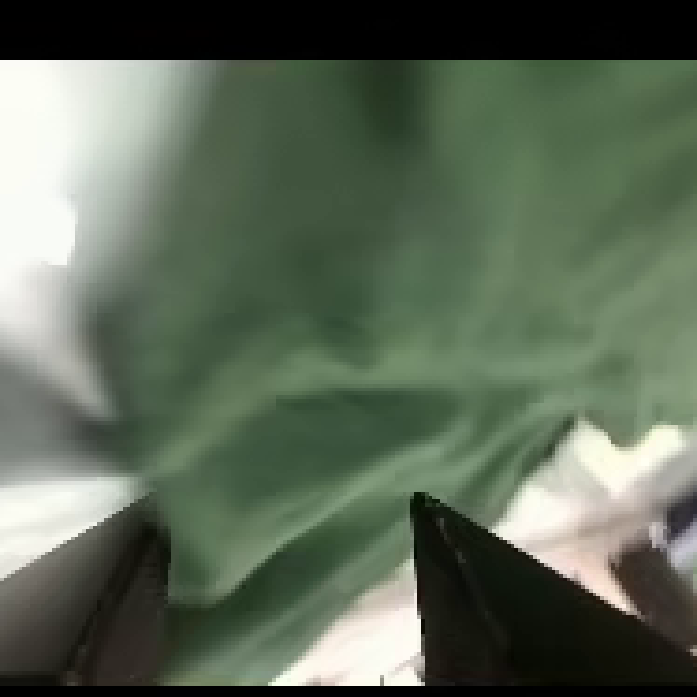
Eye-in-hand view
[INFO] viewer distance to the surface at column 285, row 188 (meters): 0.132
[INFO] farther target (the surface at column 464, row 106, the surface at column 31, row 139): surface at column 464, row 106
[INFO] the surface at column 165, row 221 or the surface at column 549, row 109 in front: surface at column 165, row 221
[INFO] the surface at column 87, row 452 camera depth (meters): 0.156
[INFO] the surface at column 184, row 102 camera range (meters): 0.108
